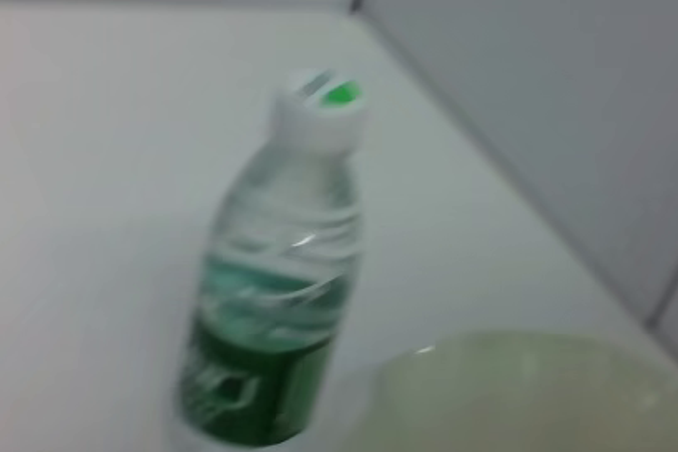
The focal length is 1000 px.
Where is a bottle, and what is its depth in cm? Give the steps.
Location: (275, 303)
Edges: (203, 259), (346, 300)
Span in pixels = √((346 − 203)² + (300 − 259)²) = 149 px
Actual span ≈ 5.7 cm
Distance = focal length × actual span ÷ span in pixels = 1000 × 5.7 ÷ 149 = 38.3 cm
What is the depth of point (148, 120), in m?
0.64
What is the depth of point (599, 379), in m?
0.47
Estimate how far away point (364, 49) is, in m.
0.80
